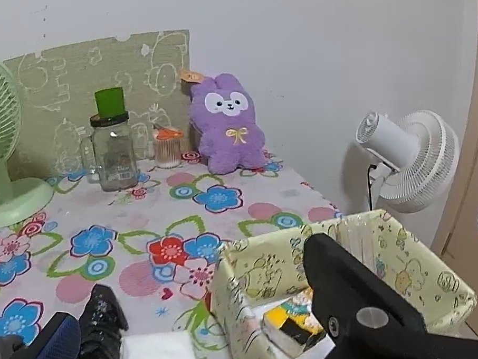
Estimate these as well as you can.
Measured against the flowered cloth at (122,235), the yellow box at (436,272) falls to the right in the image.
In image terms, the vertical direction the yellow box at (436,272) must move to reach the purple plush is up.
With the purple plush as the reference, the flowered cloth at (122,235) lies to the left in the picture.
In distance from the camera, the yellow box at (436,272) compared with the flowered cloth at (122,235) is closer.
the depth move for the purple plush to reach the yellow box at (436,272), relative to the camera, is closer
For the flowered cloth at (122,235) versus the purple plush in the camera frame, the vertical direction is down.
